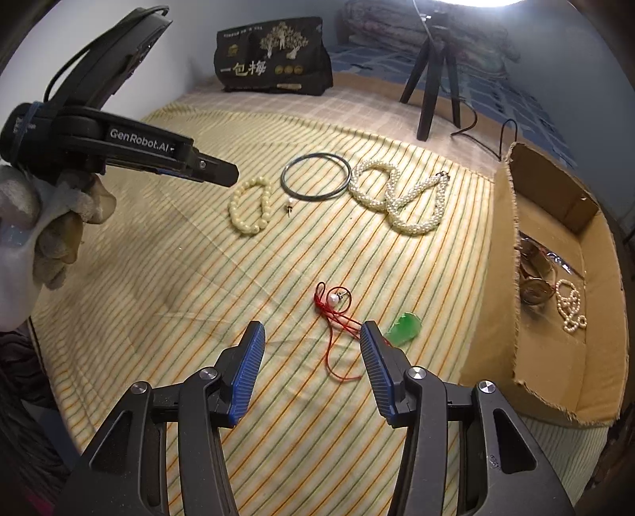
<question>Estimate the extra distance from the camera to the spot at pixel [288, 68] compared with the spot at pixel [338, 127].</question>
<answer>The difference in camera distance, the spot at pixel [288, 68] minus the spot at pixel [338, 127], is 5.0 centimetres.</answer>
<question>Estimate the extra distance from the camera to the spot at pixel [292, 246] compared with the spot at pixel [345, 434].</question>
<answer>The difference in camera distance, the spot at pixel [292, 246] minus the spot at pixel [345, 434], is 6.9 centimetres.</answer>
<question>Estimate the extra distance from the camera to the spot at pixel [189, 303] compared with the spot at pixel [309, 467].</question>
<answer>The difference in camera distance, the spot at pixel [189, 303] minus the spot at pixel [309, 467], is 6.0 centimetres.</answer>
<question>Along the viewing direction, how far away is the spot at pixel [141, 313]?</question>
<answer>In camera coordinates, the spot at pixel [141, 313] has a depth of 16.9 centimetres.</answer>
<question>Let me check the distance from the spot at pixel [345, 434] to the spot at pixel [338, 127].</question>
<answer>As the crow flies, the spot at pixel [345, 434] to the spot at pixel [338, 127] is 31.4 centimetres.</answer>
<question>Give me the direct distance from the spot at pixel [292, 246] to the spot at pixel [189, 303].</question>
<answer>The straight-line distance between the spot at pixel [292, 246] and the spot at pixel [189, 303] is 9.3 centimetres.</answer>
